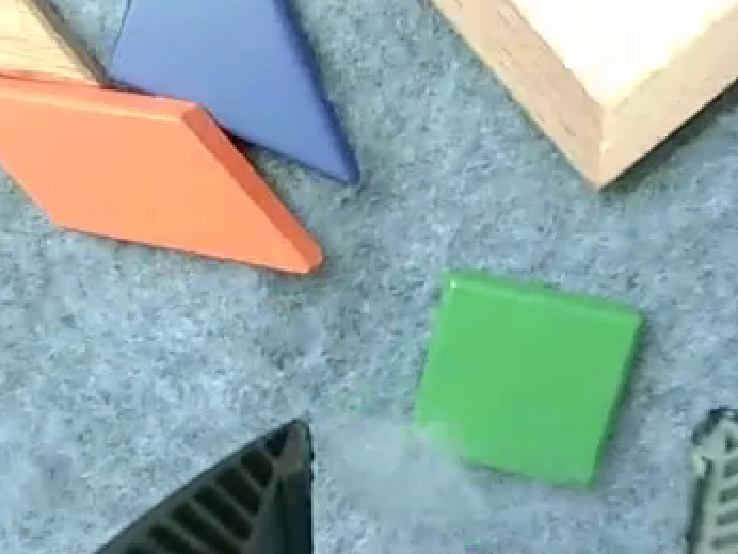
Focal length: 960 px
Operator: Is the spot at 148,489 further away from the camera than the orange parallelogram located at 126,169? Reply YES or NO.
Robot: YES
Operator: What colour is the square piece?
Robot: Green
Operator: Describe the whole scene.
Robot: Several flat, coloured pieces lie on a mottled blue-grey, felt-like surface: a green square by itself, and an orange parallelogram next to a blue pointed piece and a bit of plain wood. The corner of a light wooden object comes in at the top right. Dark, ribbed gripper fingers show at the bottom left and the right edge.
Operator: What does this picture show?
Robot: It shows a close view from a gripper of coloured, tangram-like pieces and the corner of a wooden object on a fuzzy blue-grey surface.
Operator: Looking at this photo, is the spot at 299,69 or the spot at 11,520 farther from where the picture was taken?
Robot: spot at 11,520
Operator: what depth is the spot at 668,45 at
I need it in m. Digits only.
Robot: 0.161
